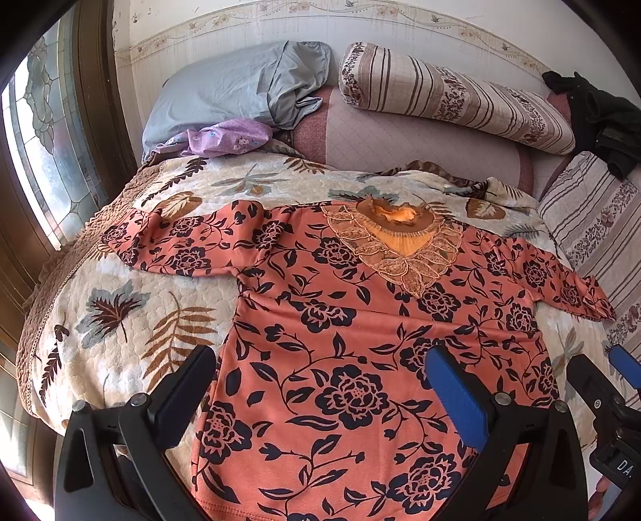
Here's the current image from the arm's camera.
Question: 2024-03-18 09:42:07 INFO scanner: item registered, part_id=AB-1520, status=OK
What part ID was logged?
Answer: AB-1520

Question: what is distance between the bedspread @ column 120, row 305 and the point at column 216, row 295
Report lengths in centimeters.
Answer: About 16.5 centimetres.

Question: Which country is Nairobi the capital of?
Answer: Nairobi is the capital of Kenya.

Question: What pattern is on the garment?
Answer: It has a dark floral pattern with leafy vines.

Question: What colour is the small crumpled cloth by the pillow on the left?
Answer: It is light purple.

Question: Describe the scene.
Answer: A patterned long garment is laid out on a bed with a leaf-print cover. Pillows, a bolster and some crumpled fabric lie towards the back, and a decorative glass panel is on the left. Black gripper parts, some with blue pads, show at the bottom and right edges.

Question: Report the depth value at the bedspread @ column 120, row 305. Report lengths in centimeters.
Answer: About 28.4 centimetres.

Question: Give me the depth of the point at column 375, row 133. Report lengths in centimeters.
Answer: About 55.5 centimetres.

